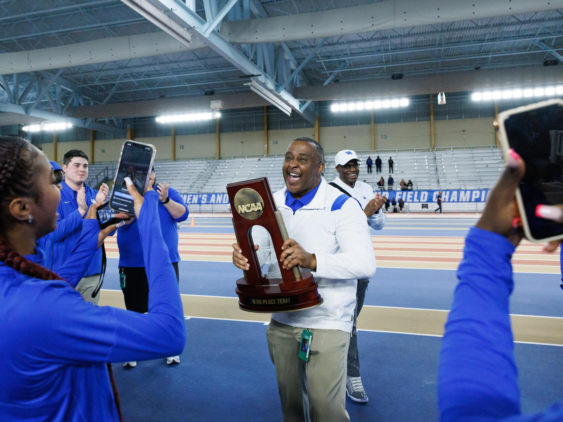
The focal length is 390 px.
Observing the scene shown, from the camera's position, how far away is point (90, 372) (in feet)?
4.13

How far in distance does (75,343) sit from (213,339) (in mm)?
4151

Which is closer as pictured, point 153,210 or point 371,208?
point 153,210

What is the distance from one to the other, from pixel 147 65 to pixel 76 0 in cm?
872

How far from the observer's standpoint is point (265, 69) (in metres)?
18.8

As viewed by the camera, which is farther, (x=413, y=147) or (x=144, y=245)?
(x=413, y=147)

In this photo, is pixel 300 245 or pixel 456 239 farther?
pixel 456 239

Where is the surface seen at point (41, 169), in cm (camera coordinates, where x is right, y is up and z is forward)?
(-73, 13, 120)

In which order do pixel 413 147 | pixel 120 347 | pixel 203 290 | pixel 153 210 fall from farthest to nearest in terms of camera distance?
pixel 413 147 → pixel 203 290 → pixel 153 210 → pixel 120 347

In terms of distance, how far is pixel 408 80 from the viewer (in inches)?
828

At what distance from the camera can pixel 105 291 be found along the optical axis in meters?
7.48

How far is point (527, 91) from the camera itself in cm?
2557

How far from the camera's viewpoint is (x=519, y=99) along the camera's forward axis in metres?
27.5

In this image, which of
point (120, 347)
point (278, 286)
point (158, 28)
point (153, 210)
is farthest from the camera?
point (158, 28)

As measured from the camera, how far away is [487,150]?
2838 cm

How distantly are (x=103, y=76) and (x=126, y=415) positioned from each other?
27425 millimetres

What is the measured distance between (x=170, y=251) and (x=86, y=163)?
48.4 inches

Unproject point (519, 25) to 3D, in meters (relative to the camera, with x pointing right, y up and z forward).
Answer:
(11.46, 8.92, 18.94)

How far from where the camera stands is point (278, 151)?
108ft

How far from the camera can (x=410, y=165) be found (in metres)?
28.9

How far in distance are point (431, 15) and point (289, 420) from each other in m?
11.3

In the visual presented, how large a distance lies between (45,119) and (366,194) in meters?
24.3

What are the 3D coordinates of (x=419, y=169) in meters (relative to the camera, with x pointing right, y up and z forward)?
(10.00, 3.00, 28.56)
